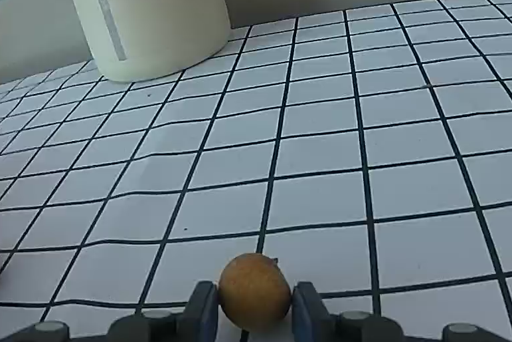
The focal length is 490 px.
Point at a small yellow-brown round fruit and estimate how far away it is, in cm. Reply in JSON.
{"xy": [254, 291], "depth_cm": 13.8}
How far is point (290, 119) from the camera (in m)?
0.299
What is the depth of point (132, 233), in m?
0.238
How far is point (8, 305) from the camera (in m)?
0.210
